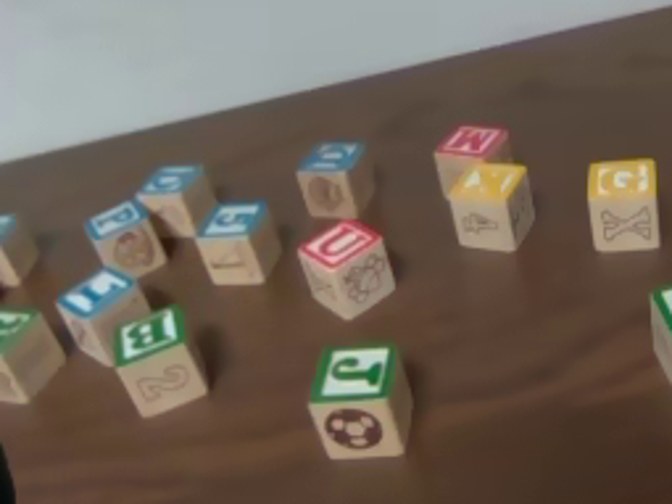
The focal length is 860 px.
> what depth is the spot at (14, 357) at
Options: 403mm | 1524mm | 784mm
403mm
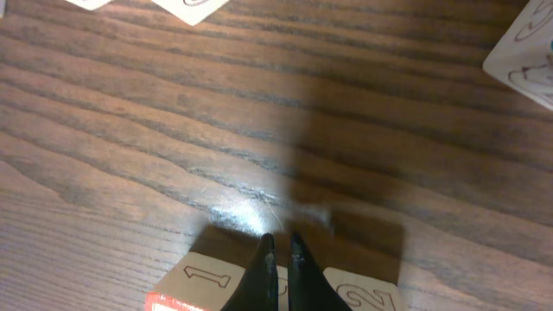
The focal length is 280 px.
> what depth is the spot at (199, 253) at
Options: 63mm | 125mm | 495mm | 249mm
125mm
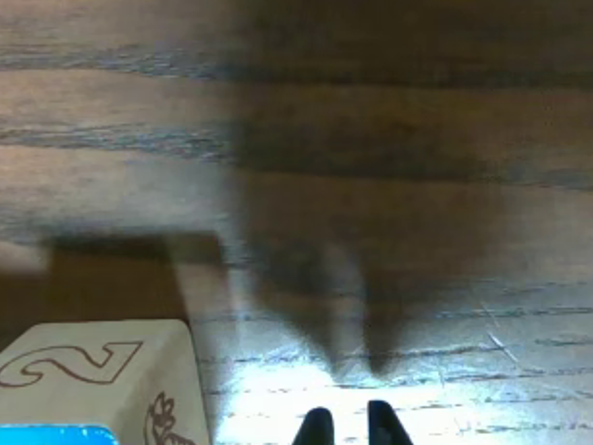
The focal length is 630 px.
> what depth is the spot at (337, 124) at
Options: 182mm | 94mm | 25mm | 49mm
94mm
